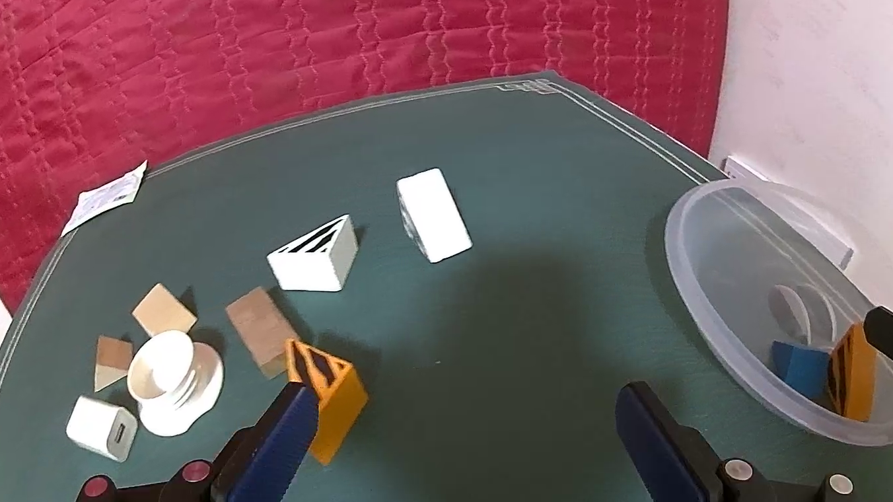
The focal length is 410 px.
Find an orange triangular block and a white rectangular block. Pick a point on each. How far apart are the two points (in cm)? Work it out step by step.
Orange triangular block: pixel (329, 394), depth ~ 15.8 cm
White rectangular block: pixel (434, 215), depth ~ 26.3 cm
Offset across the image ~ 9.5 cm
Depth offset = 26.3 - 15.8 = 10.5 cm
Total distance = sqrt(offset across the image**2 + depth offset**2) = sqrt(9.5**2 + 10.5**2) = 14.2 cm
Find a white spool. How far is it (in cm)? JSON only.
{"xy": [170, 382], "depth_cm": 16.9}
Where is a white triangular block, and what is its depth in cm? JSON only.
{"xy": [314, 257], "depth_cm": 22.8}
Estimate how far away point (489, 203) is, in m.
0.311
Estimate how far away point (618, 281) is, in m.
0.242
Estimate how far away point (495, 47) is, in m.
0.579
